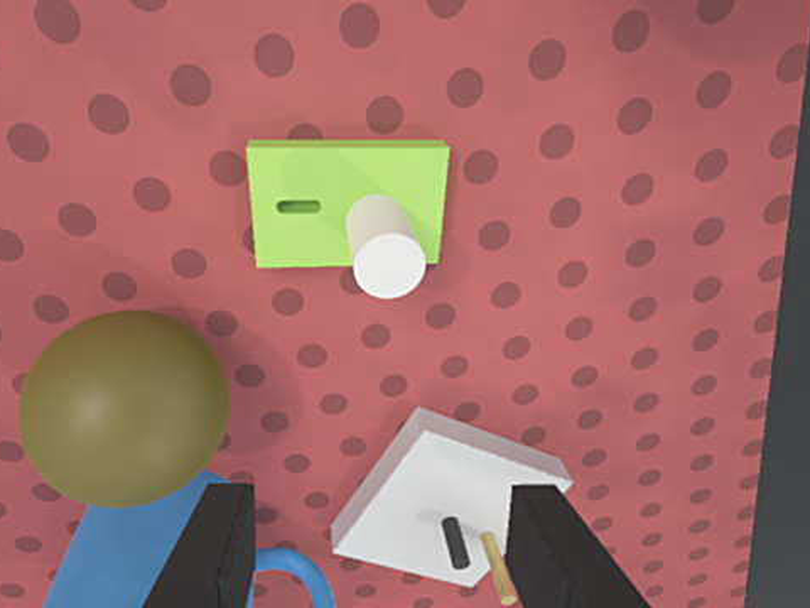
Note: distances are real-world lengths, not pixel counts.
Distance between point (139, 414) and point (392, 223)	9.8 cm
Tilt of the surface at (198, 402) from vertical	27°
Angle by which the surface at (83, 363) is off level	64°
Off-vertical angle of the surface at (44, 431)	53°
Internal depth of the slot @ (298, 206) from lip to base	0.8 cm
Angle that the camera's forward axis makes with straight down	32°
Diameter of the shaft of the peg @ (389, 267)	2.2 cm
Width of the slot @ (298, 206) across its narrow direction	0.5 cm
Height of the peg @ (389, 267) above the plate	3.6 cm
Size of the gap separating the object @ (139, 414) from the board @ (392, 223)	3.3 cm
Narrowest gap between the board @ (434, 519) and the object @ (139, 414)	8.7 cm
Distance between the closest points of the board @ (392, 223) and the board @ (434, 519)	8.2 cm
